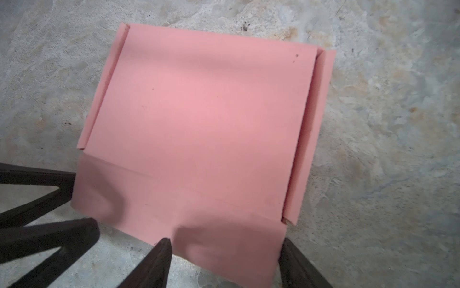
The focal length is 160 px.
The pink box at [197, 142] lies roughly 6.0 centimeters from the fingertips.
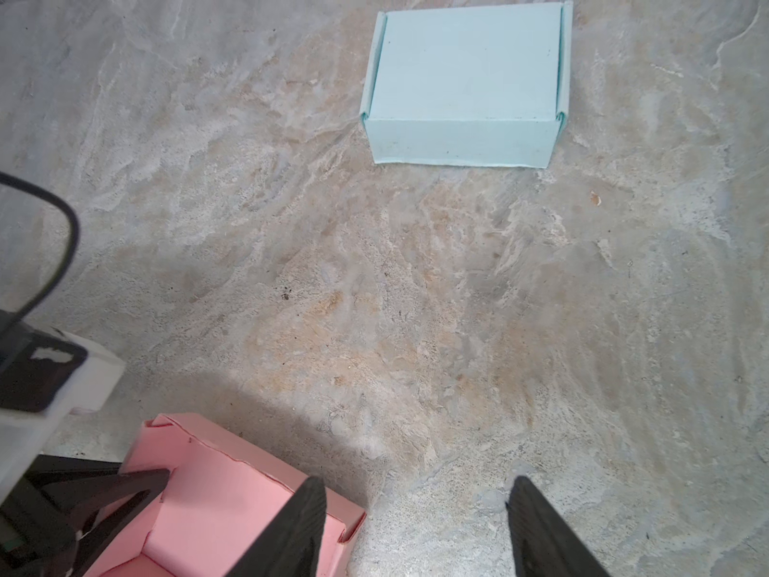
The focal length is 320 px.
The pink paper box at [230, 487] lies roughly 21.6 centimeters from the fingertips.
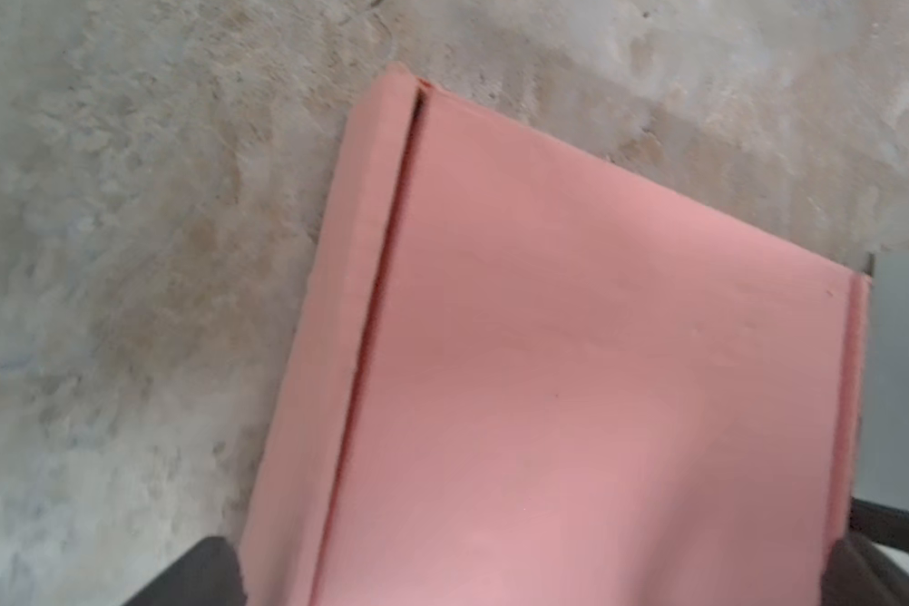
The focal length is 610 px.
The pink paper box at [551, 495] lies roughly 3.2 centimeters from the fingertips.
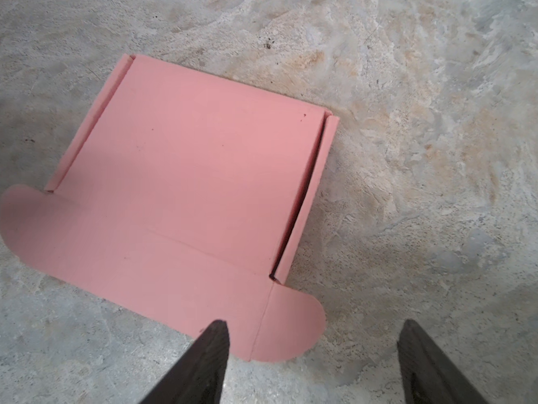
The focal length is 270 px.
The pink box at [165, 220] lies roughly 10.8 centimeters from the fingertips.
